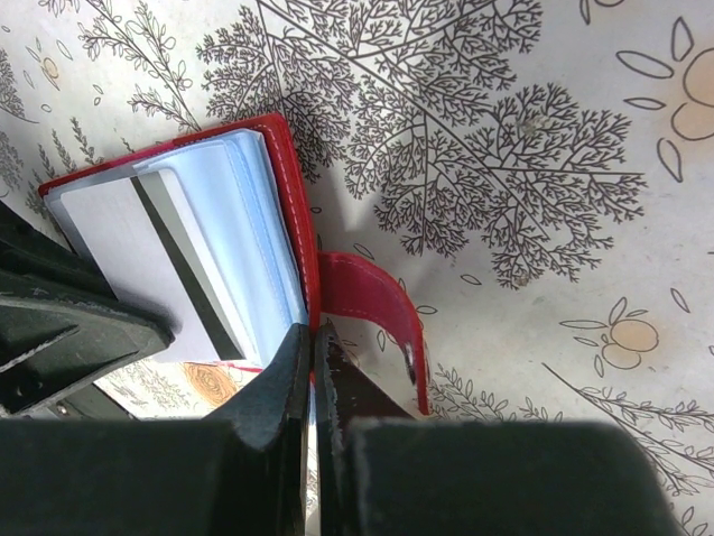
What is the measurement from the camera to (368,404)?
0.275 ft

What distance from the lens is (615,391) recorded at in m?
0.134

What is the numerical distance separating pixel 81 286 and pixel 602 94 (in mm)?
198

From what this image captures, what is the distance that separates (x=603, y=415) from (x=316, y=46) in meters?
0.126

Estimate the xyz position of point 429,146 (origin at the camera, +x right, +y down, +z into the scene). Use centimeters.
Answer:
(1.8, -3.0, 12.2)

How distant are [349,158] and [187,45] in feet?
0.196

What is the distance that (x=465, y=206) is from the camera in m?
0.126

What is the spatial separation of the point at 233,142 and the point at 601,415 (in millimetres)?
127

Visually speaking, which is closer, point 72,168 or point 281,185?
point 281,185

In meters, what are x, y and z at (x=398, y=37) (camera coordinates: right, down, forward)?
(0.009, -0.052, 0.111)

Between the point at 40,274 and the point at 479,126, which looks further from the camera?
the point at 40,274

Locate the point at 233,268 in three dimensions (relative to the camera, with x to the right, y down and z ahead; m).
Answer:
(-0.041, 0.000, 0.159)

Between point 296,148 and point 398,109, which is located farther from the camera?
point 296,148

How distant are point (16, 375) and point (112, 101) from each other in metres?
0.126

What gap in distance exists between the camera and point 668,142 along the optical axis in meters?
0.099

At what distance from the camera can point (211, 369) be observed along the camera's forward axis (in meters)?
0.238

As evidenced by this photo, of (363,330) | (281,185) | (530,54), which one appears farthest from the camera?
(363,330)

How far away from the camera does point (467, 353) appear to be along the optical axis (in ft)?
0.498

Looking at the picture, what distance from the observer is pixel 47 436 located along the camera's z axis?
0.103 ft

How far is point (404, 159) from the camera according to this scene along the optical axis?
12.7cm

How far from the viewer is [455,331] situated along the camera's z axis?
14.9cm

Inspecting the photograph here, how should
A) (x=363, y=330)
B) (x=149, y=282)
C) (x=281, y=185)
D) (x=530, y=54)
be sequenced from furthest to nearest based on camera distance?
1. (x=149, y=282)
2. (x=363, y=330)
3. (x=281, y=185)
4. (x=530, y=54)

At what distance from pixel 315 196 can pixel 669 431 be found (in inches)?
4.54
